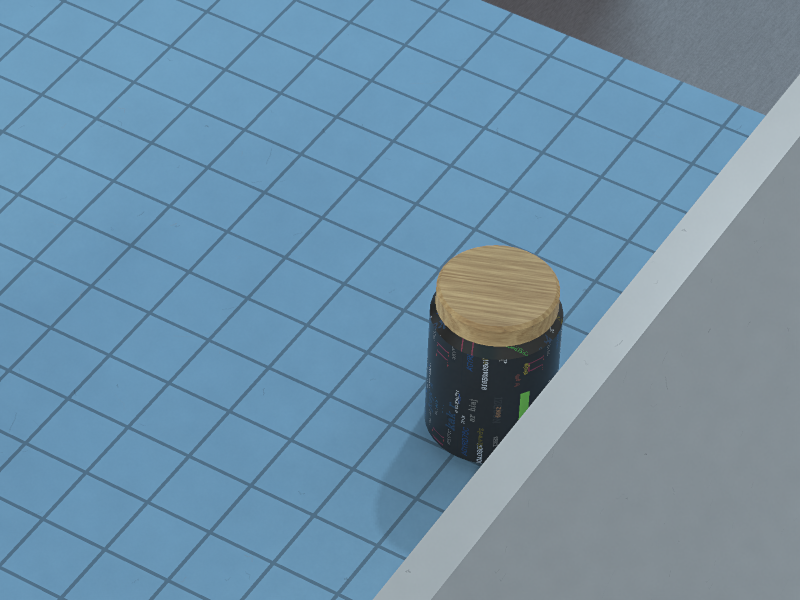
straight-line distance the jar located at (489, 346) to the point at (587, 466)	0.30 m
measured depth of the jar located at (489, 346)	1.80 m
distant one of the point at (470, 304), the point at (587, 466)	The point at (470, 304)
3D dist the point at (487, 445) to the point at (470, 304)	0.09 m
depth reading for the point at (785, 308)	1.70 m
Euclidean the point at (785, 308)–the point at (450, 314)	0.19 m
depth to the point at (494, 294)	1.81 m
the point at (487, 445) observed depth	1.85 m
